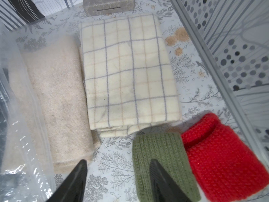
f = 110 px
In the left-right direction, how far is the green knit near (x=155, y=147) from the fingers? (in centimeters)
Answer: right by 7.1
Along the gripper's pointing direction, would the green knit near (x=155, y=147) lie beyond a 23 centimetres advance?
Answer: no
